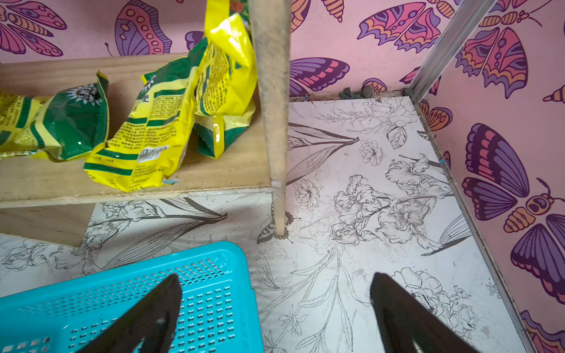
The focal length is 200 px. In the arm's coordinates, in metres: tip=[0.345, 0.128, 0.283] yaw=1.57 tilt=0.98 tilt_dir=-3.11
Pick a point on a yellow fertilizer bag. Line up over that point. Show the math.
Yellow fertilizer bag: at (142, 156)
Going straight down, the gripper lands at: (284, 291)
Gap right in the picture: about -0.118 m
Gap up in the picture: about 0.091 m
Picture right, in the arm's axes = (cos(yaw), sin(yaw)) = (cos(1.57), sin(1.57)) = (0.001, 1.000)
Picture up, in the arm's axes = (-sin(yaw), cos(yaw)) = (-1.000, 0.001)
Move = gap right * picture right + gap up * picture up = -0.118 * (0.001, 1.000) + 0.091 * (-1.000, 0.001) = (-0.091, -0.118) m
Goal = tip + move = (0.345, 0.128) + (-0.091, -0.118) = (0.254, 0.010) m
Length of the move = sqrt((-0.091)^2 + (-0.118)^2) = 0.149 m
Lined up already (within 0.02 m)? 0.149 >= 0.02, so no
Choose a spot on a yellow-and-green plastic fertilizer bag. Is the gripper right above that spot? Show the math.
Yellow-and-green plastic fertilizer bag: at (218, 65)
Going straight down, the gripper lands at: (284, 291)
Gap right in the picture: about -0.043 m
Gap up in the picture: about 0.129 m
Picture right, in the arm's axes = (cos(yaw), sin(yaw)) = (cos(1.57), sin(1.57)) = (0.001, 1.000)
Picture up, in the arm's axes = (-sin(yaw), cos(yaw)) = (-1.000, 0.001)
Move = gap right * picture right + gap up * picture up = -0.043 * (0.001, 1.000) + 0.129 * (-1.000, 0.001) = (-0.129, -0.043) m
Goal = tip + move = (0.345, 0.128) + (-0.129, -0.043) = (0.216, 0.085) m
Length of the move = sqrt((-0.129)^2 + (-0.043)^2) = 0.136 m
Lined up (within 0.02 m)? 0.136 >= 0.02, so no
